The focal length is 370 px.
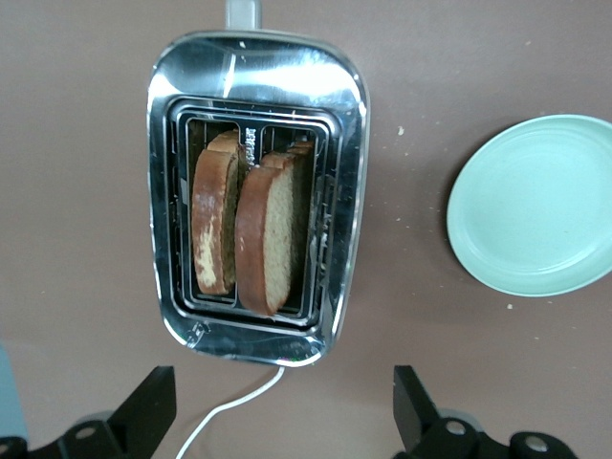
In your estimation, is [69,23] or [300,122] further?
[69,23]

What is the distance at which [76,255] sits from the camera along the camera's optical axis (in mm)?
510

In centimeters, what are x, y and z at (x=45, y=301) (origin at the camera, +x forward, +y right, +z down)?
(54.5, -39.2, 10.1)

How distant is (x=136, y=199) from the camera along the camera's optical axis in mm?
469

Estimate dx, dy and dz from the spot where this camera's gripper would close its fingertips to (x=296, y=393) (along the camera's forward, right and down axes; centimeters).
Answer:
(37.8, -0.8, 17.2)

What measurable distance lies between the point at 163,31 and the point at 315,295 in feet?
1.095

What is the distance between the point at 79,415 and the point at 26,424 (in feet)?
0.370

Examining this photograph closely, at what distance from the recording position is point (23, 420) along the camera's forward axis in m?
0.638

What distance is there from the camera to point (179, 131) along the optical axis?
0.249 m

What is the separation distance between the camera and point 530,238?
41.5cm

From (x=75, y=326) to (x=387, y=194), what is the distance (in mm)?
497

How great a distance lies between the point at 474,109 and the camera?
1.267ft

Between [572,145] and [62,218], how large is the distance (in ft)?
2.019

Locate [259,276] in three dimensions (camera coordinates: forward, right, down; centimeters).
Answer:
(22.9, -3.1, 2.7)

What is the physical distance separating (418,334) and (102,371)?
485 mm

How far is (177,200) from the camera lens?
269mm

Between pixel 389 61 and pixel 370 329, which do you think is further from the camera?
pixel 370 329

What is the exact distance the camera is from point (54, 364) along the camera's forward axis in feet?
1.924

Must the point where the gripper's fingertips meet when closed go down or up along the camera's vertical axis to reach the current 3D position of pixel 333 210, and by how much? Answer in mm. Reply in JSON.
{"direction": "up", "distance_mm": 78}

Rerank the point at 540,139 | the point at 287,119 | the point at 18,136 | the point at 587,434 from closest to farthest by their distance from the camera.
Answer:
1. the point at 287,119
2. the point at 540,139
3. the point at 18,136
4. the point at 587,434

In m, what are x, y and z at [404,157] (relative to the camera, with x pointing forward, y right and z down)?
(0.411, 0.105, -0.085)

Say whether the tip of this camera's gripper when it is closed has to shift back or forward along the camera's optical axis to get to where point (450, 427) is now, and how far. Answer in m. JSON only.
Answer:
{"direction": "back", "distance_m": 0.061}

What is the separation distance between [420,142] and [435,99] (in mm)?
45

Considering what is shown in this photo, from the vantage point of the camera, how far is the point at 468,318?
466 mm

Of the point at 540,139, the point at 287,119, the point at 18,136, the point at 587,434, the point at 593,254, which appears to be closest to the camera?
the point at 287,119

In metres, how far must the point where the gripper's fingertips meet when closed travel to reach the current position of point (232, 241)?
0.106

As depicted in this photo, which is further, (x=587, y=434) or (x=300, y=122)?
(x=587, y=434)
